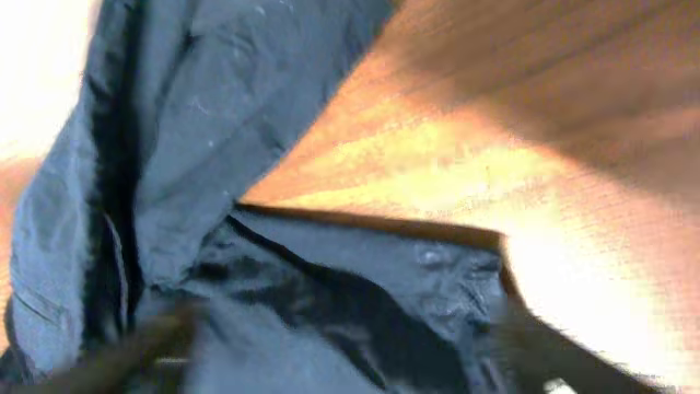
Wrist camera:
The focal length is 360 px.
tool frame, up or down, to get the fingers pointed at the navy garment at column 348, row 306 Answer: Down.
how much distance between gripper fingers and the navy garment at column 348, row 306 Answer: 114 millimetres.
